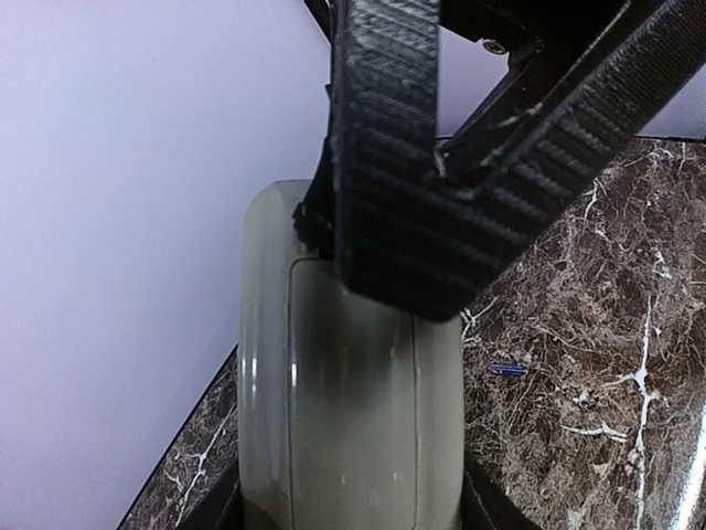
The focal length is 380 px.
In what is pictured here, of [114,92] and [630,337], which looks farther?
[114,92]

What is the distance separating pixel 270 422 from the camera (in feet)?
0.228

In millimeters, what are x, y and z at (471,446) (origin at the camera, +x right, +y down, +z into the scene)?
(134, 189, 352)

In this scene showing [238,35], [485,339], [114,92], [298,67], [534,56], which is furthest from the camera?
[298,67]

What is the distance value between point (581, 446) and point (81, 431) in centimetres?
69.5

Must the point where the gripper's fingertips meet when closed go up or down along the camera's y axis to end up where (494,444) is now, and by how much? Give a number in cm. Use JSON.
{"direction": "down", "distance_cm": 13.0}

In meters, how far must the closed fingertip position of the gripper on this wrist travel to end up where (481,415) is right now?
0.331

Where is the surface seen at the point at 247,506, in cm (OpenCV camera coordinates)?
(-2.1, 5.1, 6.8)

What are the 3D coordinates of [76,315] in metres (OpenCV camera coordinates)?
(-0.403, 0.073, 0.470)

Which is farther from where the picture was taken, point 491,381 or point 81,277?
point 81,277

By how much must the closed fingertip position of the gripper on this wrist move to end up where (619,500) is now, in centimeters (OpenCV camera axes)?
(25.0, 16.0, 14.3)

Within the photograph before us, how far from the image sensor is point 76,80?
0.416 m

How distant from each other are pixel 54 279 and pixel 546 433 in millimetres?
656

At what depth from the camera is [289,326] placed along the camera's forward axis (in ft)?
0.241

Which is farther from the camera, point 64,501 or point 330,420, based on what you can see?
point 64,501

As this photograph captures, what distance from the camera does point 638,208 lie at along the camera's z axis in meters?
0.409

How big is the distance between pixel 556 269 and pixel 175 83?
63.4cm

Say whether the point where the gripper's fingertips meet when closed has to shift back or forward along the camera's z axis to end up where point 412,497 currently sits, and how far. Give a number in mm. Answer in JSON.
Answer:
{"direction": "back", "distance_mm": 28}

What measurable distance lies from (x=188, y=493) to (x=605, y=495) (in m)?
0.555

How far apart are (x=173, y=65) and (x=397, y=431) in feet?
2.132

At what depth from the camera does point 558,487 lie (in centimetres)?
27.7

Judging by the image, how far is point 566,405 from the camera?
0.324 metres

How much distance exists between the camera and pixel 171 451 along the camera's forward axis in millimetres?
559

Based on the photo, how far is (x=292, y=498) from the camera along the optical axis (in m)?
0.064

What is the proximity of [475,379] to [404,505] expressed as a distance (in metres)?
0.372

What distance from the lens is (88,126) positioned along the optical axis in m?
0.447

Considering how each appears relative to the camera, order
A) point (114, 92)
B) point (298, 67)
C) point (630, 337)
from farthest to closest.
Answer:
point (298, 67) → point (114, 92) → point (630, 337)
